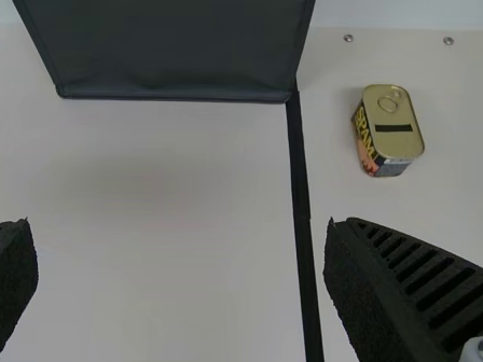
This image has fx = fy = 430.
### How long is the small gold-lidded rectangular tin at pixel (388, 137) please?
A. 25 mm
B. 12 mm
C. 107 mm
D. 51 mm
C

